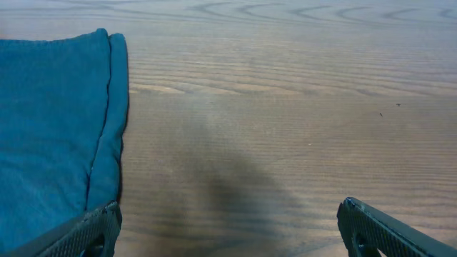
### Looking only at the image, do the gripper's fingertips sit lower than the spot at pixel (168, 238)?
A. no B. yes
A

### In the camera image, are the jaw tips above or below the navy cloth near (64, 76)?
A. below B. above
A

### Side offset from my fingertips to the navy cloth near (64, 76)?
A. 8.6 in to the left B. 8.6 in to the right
A

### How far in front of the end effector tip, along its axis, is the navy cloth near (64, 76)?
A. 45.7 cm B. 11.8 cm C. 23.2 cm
C

